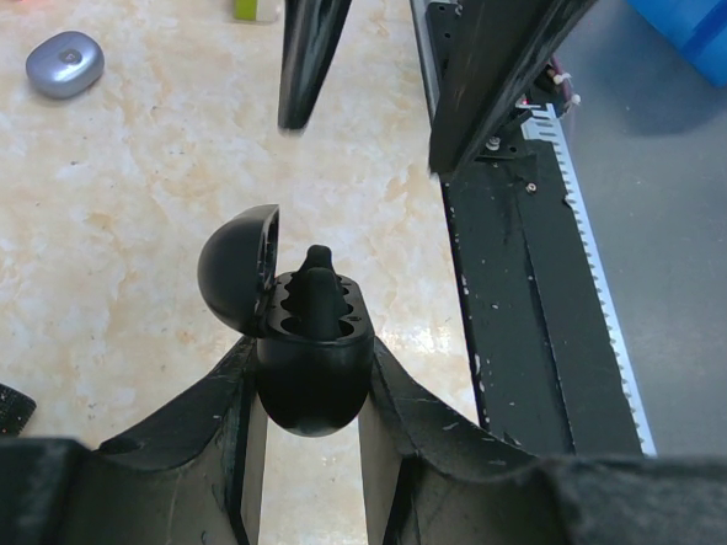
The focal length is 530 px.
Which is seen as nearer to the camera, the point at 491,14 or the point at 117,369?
the point at 491,14

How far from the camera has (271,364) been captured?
0.100m

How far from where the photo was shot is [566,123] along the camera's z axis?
54.4cm

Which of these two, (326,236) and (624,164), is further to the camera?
(624,164)

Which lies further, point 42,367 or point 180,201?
point 180,201

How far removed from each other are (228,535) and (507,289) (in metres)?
0.388

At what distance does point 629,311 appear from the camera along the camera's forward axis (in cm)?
45.8

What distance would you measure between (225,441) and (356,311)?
0.043 metres

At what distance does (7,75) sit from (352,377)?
469 mm

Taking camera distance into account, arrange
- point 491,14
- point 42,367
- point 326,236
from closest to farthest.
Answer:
point 491,14, point 42,367, point 326,236

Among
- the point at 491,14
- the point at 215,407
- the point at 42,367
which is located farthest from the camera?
the point at 42,367

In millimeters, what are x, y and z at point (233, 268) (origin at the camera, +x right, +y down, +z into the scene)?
(-25, -1, 101)

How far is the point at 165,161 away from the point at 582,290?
35.6 centimetres

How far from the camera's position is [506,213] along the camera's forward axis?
0.475 m

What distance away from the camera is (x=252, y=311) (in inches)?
3.93

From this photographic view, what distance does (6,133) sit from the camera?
1.289 ft

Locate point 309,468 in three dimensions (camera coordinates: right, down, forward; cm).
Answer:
(-3.6, 12.8, 34.4)

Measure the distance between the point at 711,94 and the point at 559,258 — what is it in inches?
12.56

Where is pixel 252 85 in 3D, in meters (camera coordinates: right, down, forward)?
(-0.101, -0.169, 0.474)

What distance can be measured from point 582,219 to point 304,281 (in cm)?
43.4

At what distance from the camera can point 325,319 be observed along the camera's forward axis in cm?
10.4

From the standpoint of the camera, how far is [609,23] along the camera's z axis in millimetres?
632

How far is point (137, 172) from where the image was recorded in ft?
1.334
